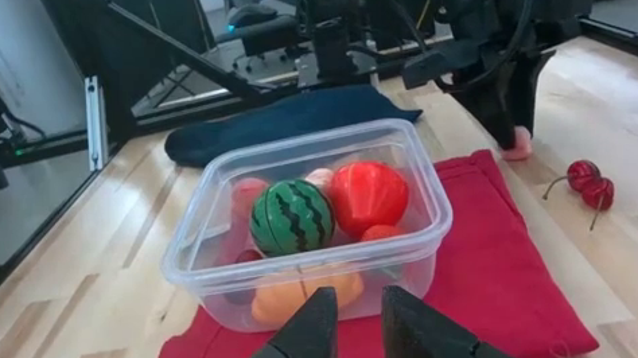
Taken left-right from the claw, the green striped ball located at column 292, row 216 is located 3cm to the left.
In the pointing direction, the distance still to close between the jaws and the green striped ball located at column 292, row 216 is 19cm.
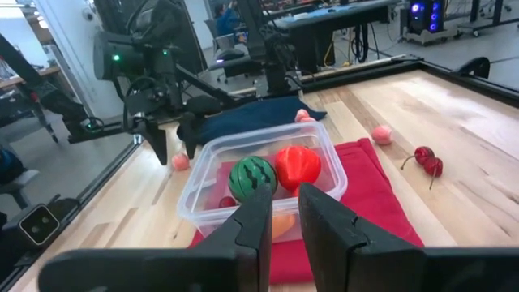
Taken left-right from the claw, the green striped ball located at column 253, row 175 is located 2cm to the left.
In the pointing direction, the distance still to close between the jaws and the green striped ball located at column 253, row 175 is 18cm.
